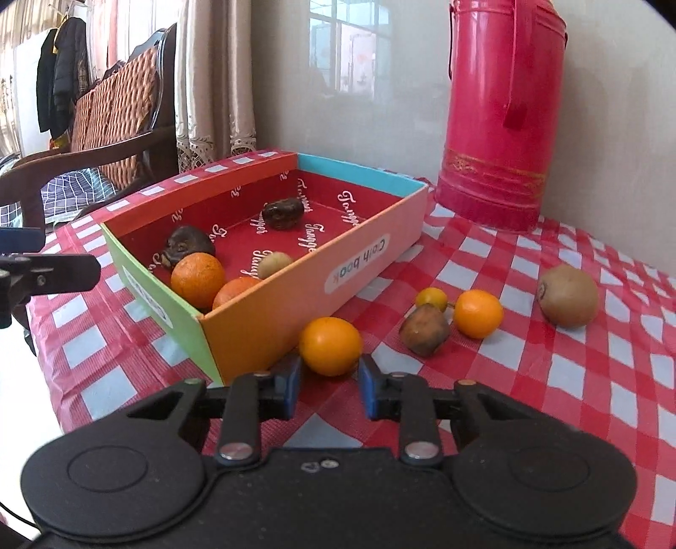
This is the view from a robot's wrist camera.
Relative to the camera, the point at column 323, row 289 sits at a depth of 18.7cm.
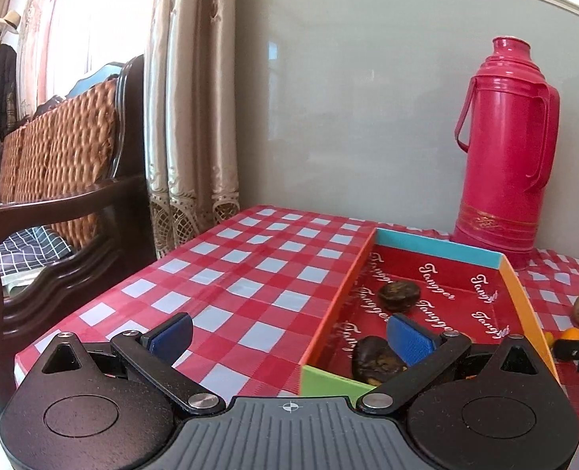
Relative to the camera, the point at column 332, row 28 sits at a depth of 49.6cm.
